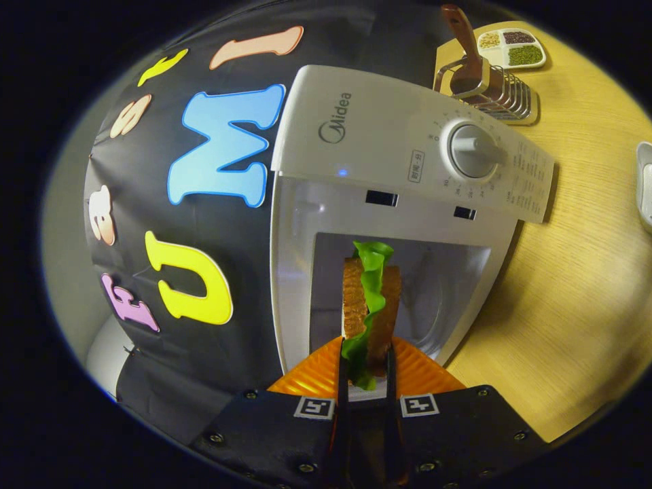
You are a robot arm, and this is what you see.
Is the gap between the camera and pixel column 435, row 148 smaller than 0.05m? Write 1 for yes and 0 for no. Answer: 0
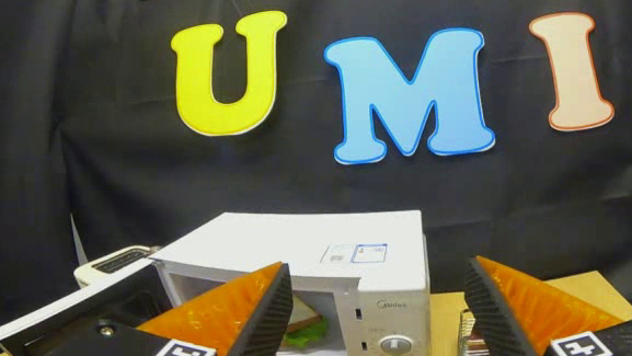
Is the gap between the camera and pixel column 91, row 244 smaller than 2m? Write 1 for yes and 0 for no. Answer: 1
